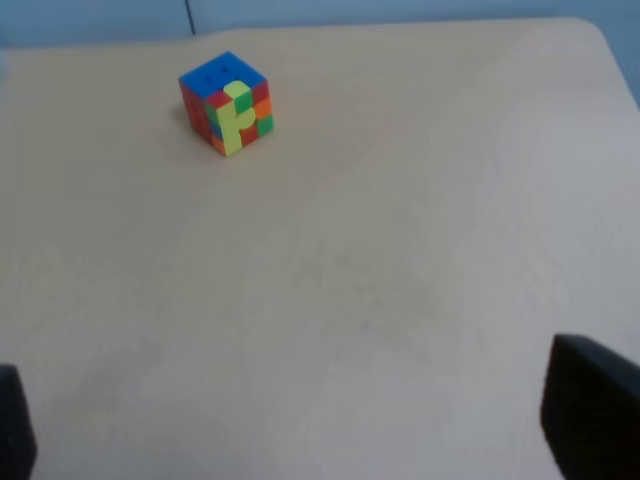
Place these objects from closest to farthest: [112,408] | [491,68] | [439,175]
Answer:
[112,408] < [439,175] < [491,68]

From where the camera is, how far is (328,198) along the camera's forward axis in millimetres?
526

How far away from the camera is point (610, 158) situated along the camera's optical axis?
55.1 cm

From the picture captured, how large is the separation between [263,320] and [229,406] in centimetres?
6.9

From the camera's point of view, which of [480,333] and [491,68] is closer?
[480,333]

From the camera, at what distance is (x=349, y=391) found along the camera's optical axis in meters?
0.414

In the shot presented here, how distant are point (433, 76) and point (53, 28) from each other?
1.475ft

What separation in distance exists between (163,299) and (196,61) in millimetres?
316

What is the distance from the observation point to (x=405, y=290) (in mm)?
465

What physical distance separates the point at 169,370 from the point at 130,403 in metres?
0.032

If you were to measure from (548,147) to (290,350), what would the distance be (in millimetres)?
308

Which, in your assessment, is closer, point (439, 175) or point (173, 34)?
point (439, 175)

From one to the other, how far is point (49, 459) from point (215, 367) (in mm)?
116

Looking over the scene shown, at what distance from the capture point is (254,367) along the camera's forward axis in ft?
1.400

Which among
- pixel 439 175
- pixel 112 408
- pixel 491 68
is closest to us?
pixel 112 408

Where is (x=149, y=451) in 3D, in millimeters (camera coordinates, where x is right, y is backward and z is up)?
(-112, -392, -126)

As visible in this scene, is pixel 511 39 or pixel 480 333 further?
pixel 511 39

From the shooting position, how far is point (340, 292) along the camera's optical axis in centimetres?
46.5

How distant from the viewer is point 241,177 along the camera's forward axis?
54.4 cm

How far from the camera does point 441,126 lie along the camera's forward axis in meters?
0.584

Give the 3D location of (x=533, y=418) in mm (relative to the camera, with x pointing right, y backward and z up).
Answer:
(134, -400, -107)

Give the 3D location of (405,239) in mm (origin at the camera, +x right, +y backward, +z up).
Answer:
(64, -496, 11)

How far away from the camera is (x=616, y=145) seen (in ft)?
1.843
